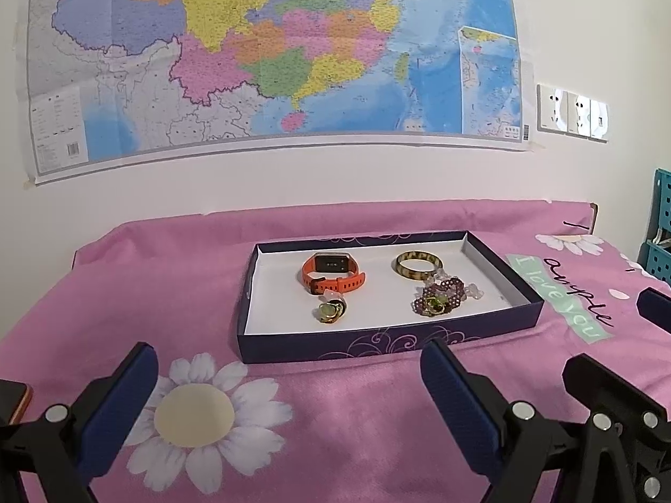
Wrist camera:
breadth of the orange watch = 0.076 metres
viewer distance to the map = 0.398 metres
